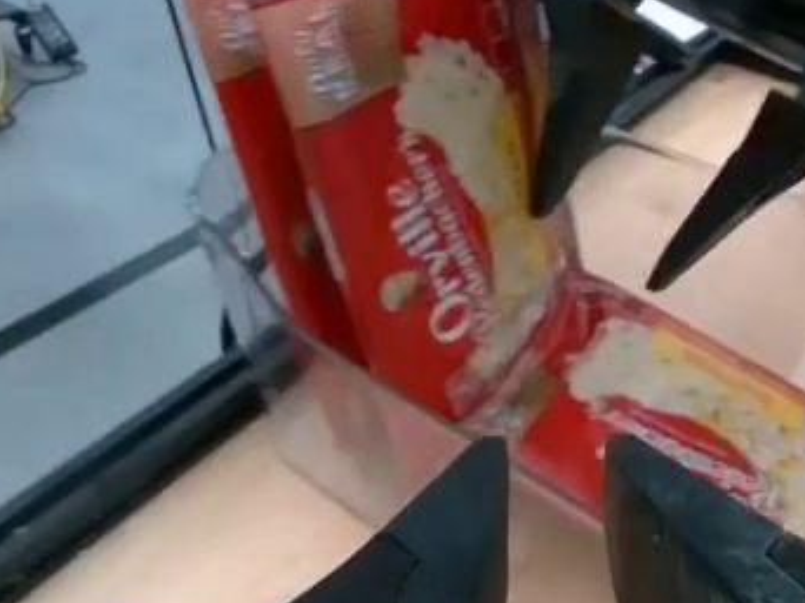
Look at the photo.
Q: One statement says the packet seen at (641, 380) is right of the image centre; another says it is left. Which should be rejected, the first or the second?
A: The second.
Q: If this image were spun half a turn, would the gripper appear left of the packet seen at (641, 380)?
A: No.
